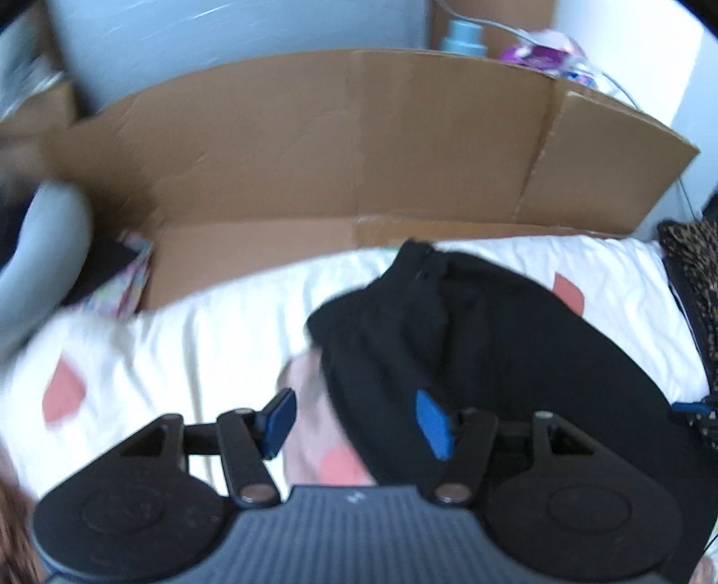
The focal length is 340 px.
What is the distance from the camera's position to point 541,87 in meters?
0.219

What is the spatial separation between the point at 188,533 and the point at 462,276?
259 mm

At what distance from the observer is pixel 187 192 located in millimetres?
326

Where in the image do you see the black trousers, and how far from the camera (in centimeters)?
[485,342], 23.1 centimeters

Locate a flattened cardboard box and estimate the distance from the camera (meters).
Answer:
[359, 148], 0.305 meters

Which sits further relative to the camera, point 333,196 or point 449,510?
point 333,196

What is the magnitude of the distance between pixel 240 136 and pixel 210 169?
0.054 meters

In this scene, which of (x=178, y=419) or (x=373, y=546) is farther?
(x=178, y=419)

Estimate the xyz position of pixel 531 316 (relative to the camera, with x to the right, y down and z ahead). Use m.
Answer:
(0.146, 0.005, 0.246)

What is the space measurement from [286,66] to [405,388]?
0.879 feet

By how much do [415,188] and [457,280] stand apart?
14.4 centimetres

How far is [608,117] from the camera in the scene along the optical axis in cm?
21.8

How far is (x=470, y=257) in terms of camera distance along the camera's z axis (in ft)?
0.885

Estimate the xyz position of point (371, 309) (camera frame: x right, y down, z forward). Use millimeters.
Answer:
(12, -1, 240)

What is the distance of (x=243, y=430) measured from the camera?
0.083 m

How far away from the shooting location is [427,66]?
224mm

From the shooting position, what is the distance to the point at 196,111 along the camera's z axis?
0.241 m

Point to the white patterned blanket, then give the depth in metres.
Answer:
(198, 342), 0.266 metres

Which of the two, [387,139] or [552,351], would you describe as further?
[387,139]

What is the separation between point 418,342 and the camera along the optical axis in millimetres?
229
